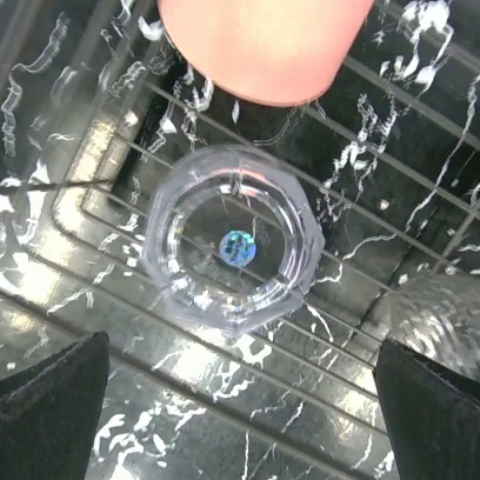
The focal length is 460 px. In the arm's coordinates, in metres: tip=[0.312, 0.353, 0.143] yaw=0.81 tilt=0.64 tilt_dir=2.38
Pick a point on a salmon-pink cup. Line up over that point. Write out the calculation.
Salmon-pink cup: pixel (262, 42)
Where the gripper would land: (242, 267)
Gap right in the image ≈ 0.010 m
Gap up in the image ≈ 0.103 m
Image right, in the arm's axes = (cos(yaw), sin(yaw)) = (cos(0.81), sin(0.81)) = (0.689, 0.724)
Image up, in the arm's axes = (-sin(yaw), cos(yaw)) = (-0.724, 0.689)
Move = gap right * image right + gap up * image up = 0.010 * (0.689, 0.724) + 0.103 * (-0.724, 0.689) = (-0.068, 0.078) m
New position = tip + move = (0.312, 0.353) + (-0.068, 0.078) = (0.244, 0.431) m
Length of the move = sqrt((-0.068)^2 + 0.078^2) = 0.103 m
Lined up before the move (within 0.02 m)? 0.103 >= 0.02, so no
